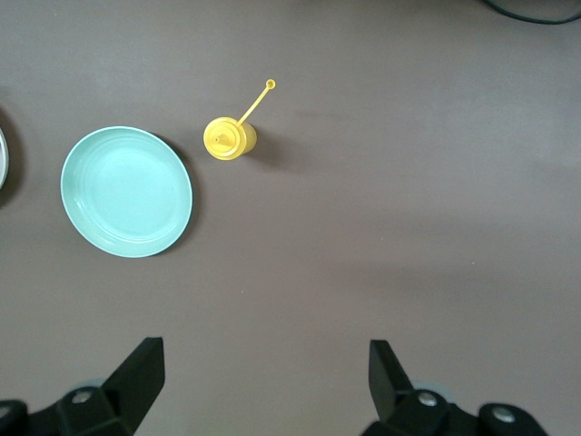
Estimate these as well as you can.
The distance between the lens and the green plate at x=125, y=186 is 53.8 cm.
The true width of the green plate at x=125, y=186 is 19.9 cm.
